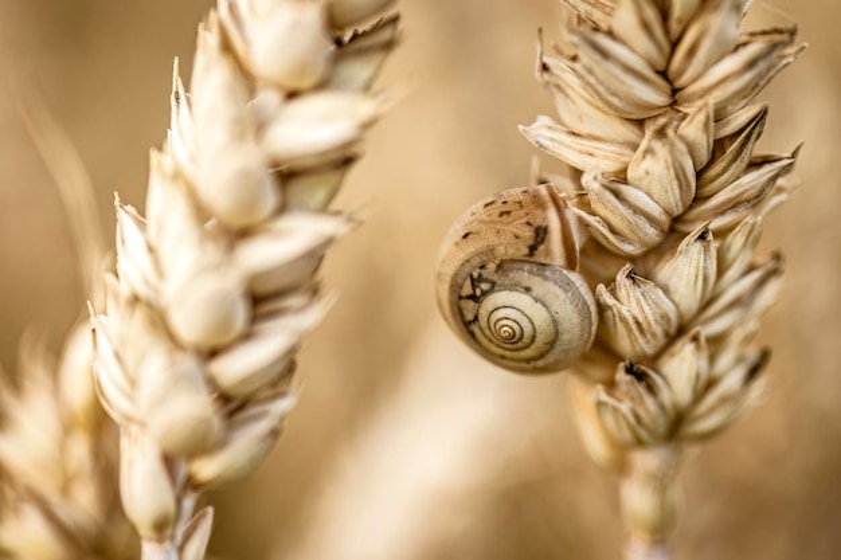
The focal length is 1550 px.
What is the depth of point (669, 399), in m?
0.112
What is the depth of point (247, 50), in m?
0.091
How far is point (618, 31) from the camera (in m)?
0.102
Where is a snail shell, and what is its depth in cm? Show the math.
Location: (517, 281)
Endpoints: (499, 194), (539, 372)
Size in pixels = sqrt((539 - 499)^2 + (372 - 194)^2) = 182 px
Real size: about 1.3 cm
Depth = focal length * real size / size in pixels = 1550 * 1.3 / 182 = 11.1 cm
